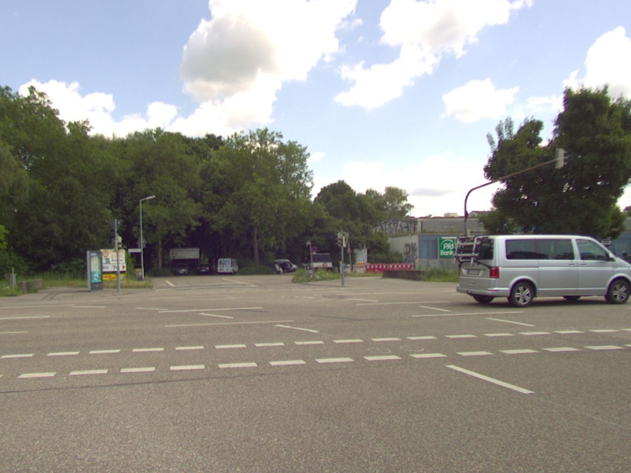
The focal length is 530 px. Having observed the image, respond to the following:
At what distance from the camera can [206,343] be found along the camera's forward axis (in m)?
9.05

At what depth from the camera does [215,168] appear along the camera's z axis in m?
64.4

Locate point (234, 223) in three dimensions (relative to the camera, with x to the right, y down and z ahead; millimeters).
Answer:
(-9439, -1489, 60144)

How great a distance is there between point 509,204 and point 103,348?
1335 inches

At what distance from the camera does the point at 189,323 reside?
12.0 metres

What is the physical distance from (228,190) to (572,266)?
53.4 metres

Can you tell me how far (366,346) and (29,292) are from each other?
26.2 m

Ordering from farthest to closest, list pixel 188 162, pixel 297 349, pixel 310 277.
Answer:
pixel 188 162 → pixel 310 277 → pixel 297 349

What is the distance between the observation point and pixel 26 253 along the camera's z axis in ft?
141

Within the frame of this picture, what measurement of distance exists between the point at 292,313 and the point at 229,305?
3394 millimetres

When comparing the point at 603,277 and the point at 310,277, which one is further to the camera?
the point at 310,277

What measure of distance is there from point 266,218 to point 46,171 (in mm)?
25100

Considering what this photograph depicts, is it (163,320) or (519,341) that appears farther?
(163,320)

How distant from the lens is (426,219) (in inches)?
2513

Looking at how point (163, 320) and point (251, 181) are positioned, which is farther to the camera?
point (251, 181)

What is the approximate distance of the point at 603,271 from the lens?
15.8 metres

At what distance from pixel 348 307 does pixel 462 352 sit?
741cm

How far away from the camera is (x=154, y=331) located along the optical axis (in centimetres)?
1079

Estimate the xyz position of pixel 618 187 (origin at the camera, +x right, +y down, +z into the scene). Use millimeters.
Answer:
(19363, -2995, 37804)

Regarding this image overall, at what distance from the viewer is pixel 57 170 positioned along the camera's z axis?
181ft

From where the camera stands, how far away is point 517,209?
1484 inches

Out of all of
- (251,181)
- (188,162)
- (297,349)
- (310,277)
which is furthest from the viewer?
(251,181)

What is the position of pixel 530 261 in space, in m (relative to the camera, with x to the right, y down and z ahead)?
(5.73, 0.67, 15.32)
